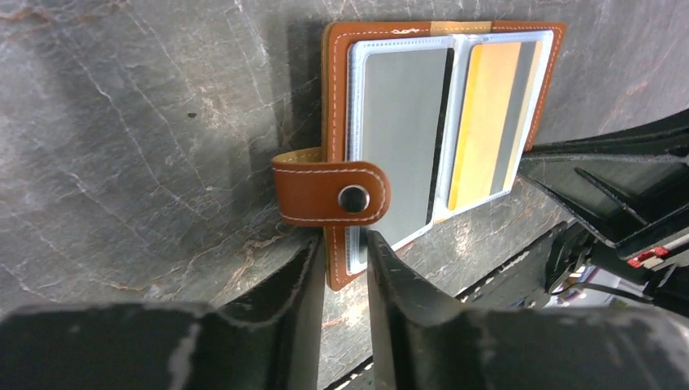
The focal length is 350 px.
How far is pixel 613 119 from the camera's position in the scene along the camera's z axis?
0.33 meters

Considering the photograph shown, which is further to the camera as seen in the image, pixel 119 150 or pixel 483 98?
pixel 483 98

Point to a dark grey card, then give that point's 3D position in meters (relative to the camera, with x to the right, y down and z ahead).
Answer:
[402, 137], at (0.022, -0.024, 0.145)

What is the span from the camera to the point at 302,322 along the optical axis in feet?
0.30

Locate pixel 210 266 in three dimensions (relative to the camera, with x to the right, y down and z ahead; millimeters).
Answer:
(-50, 25, 126)

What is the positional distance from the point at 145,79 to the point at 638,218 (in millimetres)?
251

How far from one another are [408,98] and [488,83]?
2.14 inches

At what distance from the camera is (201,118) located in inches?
4.17

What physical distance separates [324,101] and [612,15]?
25.8cm

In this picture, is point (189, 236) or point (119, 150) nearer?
point (119, 150)

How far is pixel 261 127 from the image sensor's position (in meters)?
0.12

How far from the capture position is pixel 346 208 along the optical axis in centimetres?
11.5

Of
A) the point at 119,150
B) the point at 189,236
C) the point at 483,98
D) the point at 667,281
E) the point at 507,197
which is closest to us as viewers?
the point at 119,150

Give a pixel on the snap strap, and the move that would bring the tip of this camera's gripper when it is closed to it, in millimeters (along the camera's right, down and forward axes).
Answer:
(328, 192), offset (-5, -20, -36)

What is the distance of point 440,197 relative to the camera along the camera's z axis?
0.18m

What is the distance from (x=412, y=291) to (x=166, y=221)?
3.11 inches

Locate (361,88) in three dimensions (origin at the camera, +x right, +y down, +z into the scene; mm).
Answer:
(4, -36, 119)

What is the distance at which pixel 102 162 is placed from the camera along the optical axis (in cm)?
9.4

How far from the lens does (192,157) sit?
4.27 inches

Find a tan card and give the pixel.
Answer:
[483,121]
